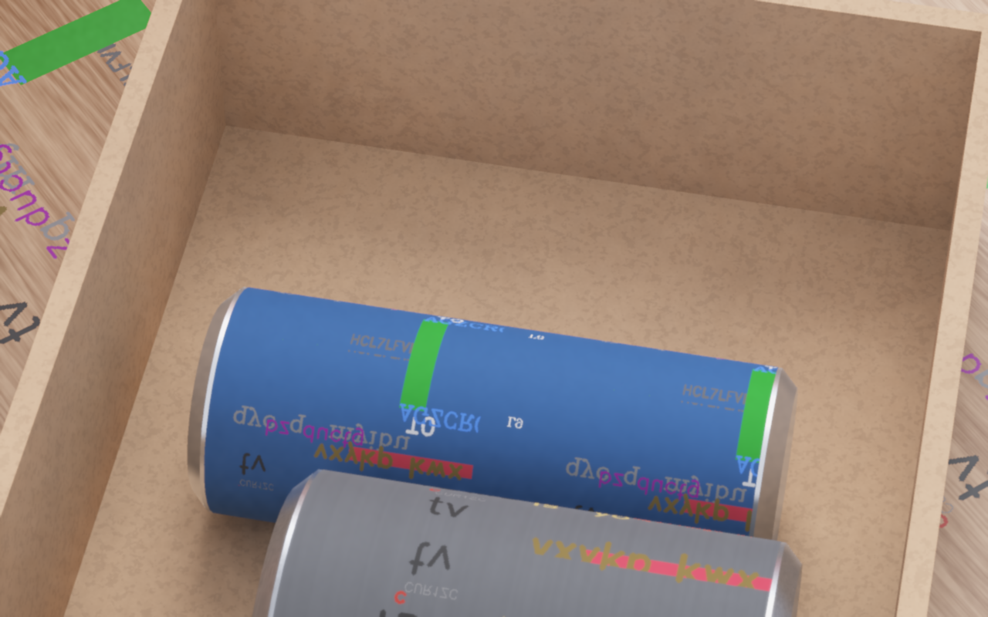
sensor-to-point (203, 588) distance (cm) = 80.9
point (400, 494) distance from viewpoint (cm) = 74.1
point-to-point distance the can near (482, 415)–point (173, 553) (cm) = 8.8
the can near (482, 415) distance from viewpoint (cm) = 77.8
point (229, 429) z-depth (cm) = 78.4
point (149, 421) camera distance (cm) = 84.0
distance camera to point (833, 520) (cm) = 82.2
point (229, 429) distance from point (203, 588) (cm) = 4.6
